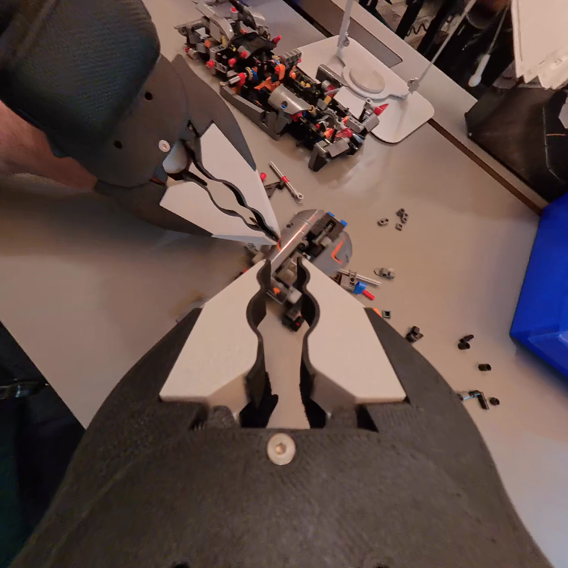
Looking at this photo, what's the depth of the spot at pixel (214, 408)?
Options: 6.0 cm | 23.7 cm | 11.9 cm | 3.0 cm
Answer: 6.0 cm
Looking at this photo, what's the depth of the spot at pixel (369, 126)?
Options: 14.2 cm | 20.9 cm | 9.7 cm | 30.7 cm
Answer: 30.7 cm
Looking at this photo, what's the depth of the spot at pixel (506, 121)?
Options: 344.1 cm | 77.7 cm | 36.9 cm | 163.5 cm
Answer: 36.9 cm
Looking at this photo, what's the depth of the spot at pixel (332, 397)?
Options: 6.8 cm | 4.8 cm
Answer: 6.8 cm
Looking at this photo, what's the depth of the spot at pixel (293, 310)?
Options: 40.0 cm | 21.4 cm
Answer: 21.4 cm
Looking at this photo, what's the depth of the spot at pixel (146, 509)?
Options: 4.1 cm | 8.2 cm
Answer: 4.1 cm
